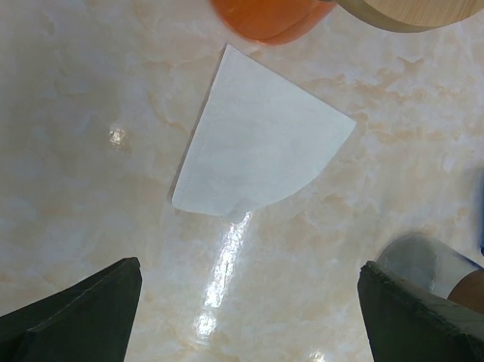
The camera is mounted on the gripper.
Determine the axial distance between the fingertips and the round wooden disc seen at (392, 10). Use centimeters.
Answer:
Around 6.3 cm
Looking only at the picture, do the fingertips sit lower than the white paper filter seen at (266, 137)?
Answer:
Yes
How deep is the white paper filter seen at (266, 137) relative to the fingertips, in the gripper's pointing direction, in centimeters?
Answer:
Around 14.5 cm
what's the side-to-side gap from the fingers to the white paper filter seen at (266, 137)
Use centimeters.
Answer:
1.3 cm to the right
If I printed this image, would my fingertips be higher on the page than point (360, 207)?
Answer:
No
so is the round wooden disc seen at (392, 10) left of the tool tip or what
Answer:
No
